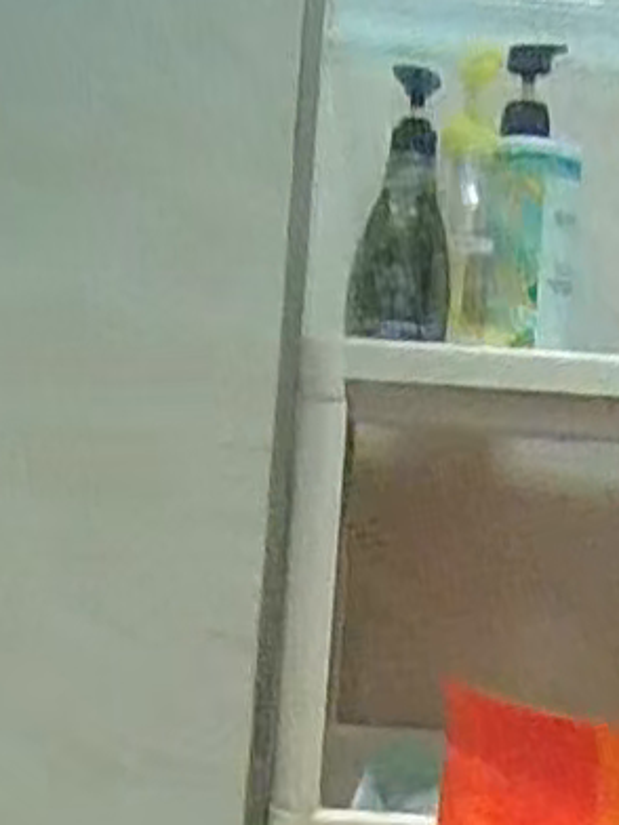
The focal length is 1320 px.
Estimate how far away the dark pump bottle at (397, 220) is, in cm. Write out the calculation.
Opposite edges: (397, 64), (397, 340)
True size ≈ 17.0 cm
Apparent size = 340 - 64 = 276 px
Distance from the camera = focal length * true size / apparent size = 1320 * 17.0 / 276 = 81.3 cm
